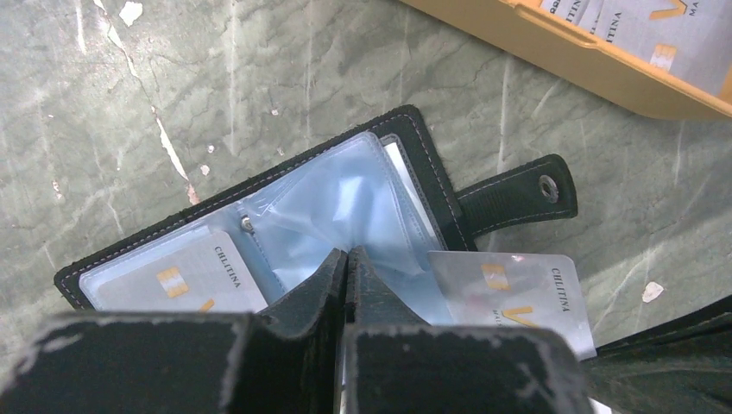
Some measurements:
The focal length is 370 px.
Operator: Measure the gap from the fingertips to the card holder seen at x=230, y=228.
Robot: 5.0 centimetres
Operator: Which way is the white VIP card seen at x=504, y=289, left or right of the gripper jaws?
Robot: Right
